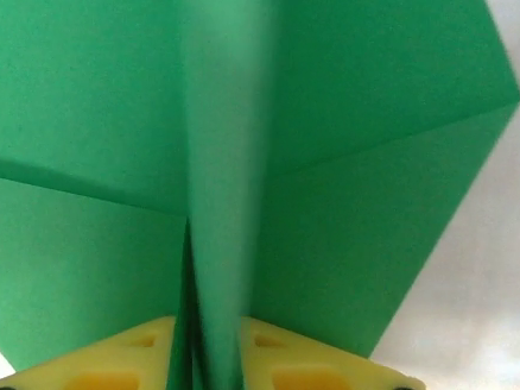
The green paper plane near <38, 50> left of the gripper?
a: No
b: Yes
b
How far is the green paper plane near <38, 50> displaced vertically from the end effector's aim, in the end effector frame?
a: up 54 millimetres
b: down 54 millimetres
a
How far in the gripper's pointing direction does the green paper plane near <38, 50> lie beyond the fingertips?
17 millimetres
